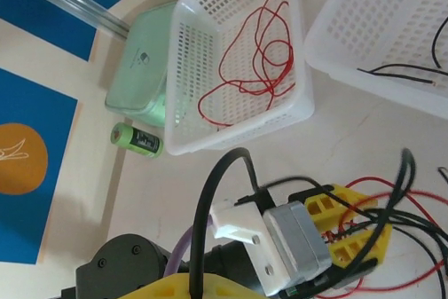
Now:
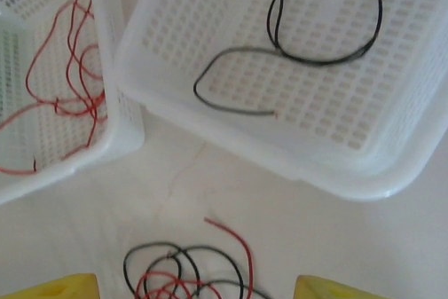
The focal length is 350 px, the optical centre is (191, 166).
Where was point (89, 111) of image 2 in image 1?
[268, 90]
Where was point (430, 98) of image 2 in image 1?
out of view
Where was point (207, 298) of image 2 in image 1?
hidden
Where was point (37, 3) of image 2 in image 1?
[231, 11]
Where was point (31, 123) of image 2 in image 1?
[217, 101]
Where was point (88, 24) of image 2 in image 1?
[273, 24]
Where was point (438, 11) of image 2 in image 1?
out of view
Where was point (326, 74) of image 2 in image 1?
out of view
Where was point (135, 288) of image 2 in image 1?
hidden
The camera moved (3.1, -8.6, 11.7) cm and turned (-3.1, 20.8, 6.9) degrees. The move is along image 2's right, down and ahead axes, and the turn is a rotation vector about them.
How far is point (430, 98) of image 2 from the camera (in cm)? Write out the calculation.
Same point in image 1: out of view, so can't triangulate
Depth ≈ 21.0 cm
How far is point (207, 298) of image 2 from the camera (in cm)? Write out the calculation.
Same point in image 1: hidden, so can't triangulate
Depth ≈ 35.5 cm
